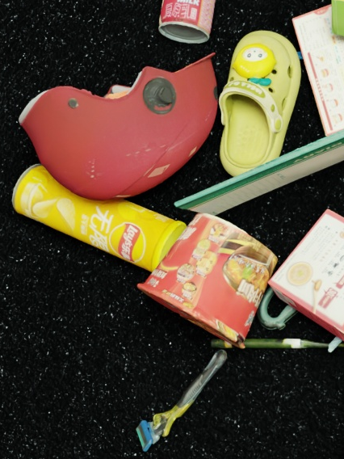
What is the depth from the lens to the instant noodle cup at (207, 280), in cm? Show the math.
Edges: (138, 285), (243, 345)
True size across the line of sight ≈ 13.8 cm
Size in the image = √((243 − 138)² + (345 − 285)²) = 121 px
Focal length ≈ 740 px
Depth = focal length × true size / size in the image = 740 × 13.8 / 121 = 84.4 cm
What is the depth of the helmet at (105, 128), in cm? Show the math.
Edges: (19, 125), (216, 82)
True size across the line of sight ≈ 23.7 cm
Size in the image = √((216 − 19)² + (125 − 82)²) = 202 px
Depth = focal length × true size / size in the image = 740 × 23.7 / 202 = 86.8 cm
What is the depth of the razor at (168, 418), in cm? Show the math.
Edges: (138, 439), (227, 356)
True size across the line of sight ≈ 14.3 cm
Size in the image = √((227 − 138)² + (439 − 356)²) = 122 px
Depth = focal length × true size / size in the image = 740 × 14.3 / 122 = 86.7 cm
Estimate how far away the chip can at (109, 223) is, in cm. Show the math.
Edges: (15, 184), (171, 247)
True size across the line of sight ≈ 20.7 cm
Size in the image = √((171 − 15)² + (247 − 184)²) = 168 px
Depth = focal length × true size / size in the image = 740 × 20.7 / 168 = 91.2 cm
